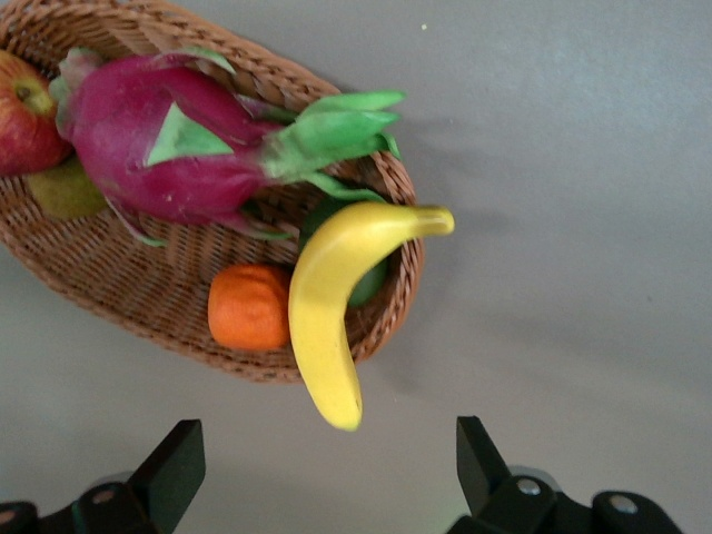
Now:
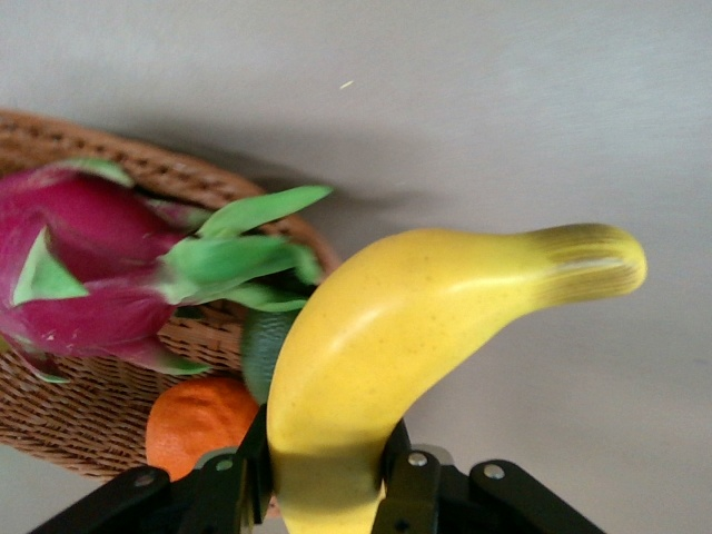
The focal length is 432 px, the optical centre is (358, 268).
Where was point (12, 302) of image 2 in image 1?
[146, 162]
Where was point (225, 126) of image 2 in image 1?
[308, 44]
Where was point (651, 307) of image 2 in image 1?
[624, 250]
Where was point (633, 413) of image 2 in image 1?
[593, 334]
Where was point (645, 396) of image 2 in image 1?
[605, 321]
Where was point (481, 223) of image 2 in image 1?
[508, 163]
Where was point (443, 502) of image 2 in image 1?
on the gripper
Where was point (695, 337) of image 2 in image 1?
[651, 278]
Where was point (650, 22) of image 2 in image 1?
[672, 18]
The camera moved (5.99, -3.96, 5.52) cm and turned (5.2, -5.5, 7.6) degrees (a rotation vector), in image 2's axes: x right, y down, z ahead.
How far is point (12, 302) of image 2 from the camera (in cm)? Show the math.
Match in image 1: (146, 162)
Lens distortion: small
With the camera's turn undone = (146, 162) rotated by (-5.2, 5.5, -7.6) degrees = (189, 231)
Shift in x = 189 − 12 = 177 px
Pixels from centre = 189 − 358 = -169 px
Depth = (focal length × move right − pixels from centre × move ahead) / shift = (432 × 5.99 − (-169) × 5.52) / 177 = (2587.68 − (-932.88)) / 177 = 3520.56 / 177 = 19.9 cm
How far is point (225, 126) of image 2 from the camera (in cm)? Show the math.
Match in image 1: (308, 44)
Lens distortion: small
With the camera's turn undone = (308, 44) rotated by (-5.2, 5.5, -7.6) degrees = (326, 99)
Shift in x = 326 − 225 = 101 px
Pixels from centre = 326 − 358 = -32 px
Depth = (focal length × move right − pixels from centre × move ahead) / shift = (432 × 5.99 − (-32) × 5.52) / 101 = (2587.68 − (-176.64)) / 101 = 2764.32 / 101 = 27.4 cm
